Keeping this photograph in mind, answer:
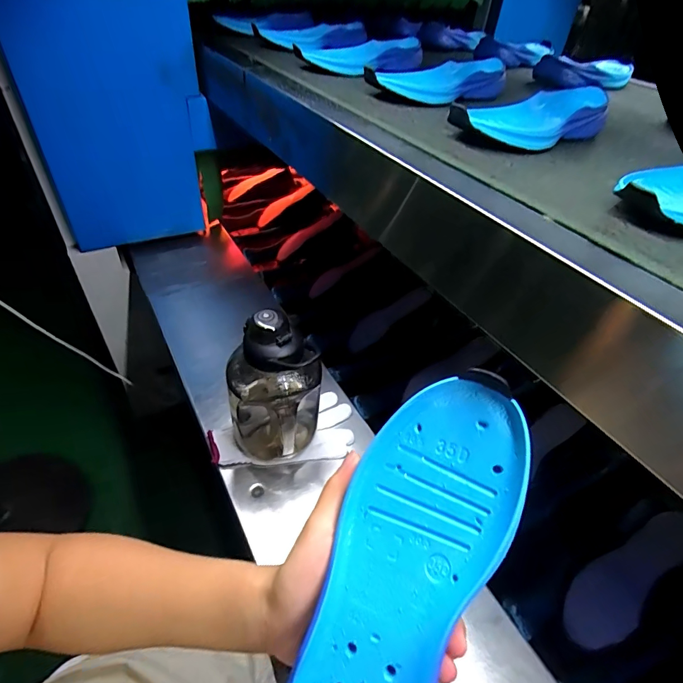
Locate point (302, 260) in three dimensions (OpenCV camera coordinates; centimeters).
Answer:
(-11.0, -22.6, 117.0)

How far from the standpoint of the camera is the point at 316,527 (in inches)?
9.75

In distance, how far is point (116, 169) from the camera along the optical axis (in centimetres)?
101.6

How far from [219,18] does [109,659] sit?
110.3 cm

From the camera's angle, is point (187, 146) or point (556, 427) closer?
point (556, 427)

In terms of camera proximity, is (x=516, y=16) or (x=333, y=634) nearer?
(x=333, y=634)

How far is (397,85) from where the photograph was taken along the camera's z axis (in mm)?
578

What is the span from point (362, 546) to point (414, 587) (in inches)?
1.39

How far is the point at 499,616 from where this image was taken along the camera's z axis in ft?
1.630

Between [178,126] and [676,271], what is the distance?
89.4 centimetres

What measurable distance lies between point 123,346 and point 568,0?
5.480 feet

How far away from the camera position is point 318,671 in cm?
22.8

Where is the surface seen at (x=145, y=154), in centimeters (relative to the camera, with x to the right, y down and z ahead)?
(-45.5, -43.4, 97.0)

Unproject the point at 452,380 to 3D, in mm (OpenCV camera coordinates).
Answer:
(65, 23, 245)

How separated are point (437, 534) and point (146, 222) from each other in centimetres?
120.9

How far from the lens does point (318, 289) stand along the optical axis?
1.003 metres

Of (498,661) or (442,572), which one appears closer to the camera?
(442,572)

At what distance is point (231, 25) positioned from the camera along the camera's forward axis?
3.016ft

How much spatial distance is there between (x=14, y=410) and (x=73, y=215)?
2.051ft

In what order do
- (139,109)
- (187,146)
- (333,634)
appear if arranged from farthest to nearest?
(187,146) > (139,109) > (333,634)

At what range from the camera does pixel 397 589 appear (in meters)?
0.235

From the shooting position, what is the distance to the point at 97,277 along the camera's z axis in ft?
3.321

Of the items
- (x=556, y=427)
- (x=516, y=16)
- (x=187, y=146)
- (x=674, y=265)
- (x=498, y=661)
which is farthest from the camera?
(x=516, y=16)
